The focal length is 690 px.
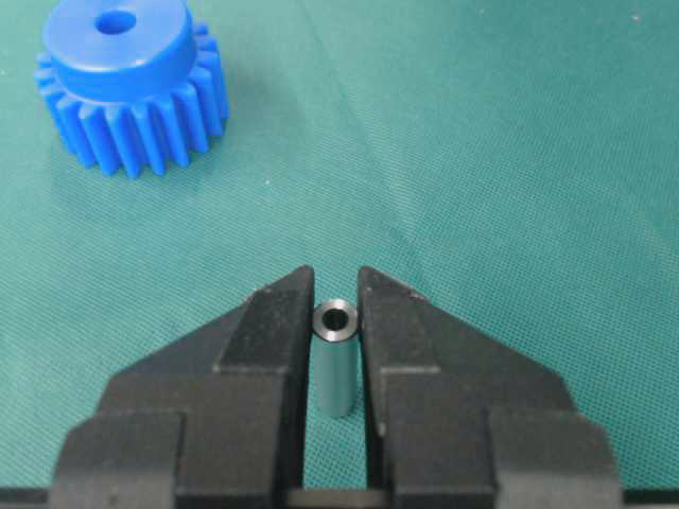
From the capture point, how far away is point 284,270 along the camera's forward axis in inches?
9.06

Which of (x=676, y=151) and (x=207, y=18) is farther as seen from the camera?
(x=207, y=18)

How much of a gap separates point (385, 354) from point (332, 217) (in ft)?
0.454

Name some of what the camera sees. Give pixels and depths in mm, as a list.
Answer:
- shaft (336, 362): 156 mm

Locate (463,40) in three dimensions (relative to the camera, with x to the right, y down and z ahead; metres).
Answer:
(0.055, -0.096, 0.295)

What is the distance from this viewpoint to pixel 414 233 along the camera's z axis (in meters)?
0.238

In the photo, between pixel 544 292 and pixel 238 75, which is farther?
pixel 238 75

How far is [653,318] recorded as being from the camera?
0.717 ft

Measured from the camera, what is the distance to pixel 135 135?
24.3cm

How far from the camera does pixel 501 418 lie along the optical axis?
84 mm

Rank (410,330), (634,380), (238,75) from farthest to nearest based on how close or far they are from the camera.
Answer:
1. (238,75)
2. (634,380)
3. (410,330)

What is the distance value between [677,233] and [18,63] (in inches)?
10.50

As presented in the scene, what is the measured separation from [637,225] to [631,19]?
11.6 cm

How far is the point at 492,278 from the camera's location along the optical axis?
228 millimetres

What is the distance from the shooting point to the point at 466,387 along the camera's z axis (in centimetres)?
9.2

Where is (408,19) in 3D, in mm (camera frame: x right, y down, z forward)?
(32, -108, 303)

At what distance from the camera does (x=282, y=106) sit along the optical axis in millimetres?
273

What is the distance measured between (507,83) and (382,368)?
0.205 m
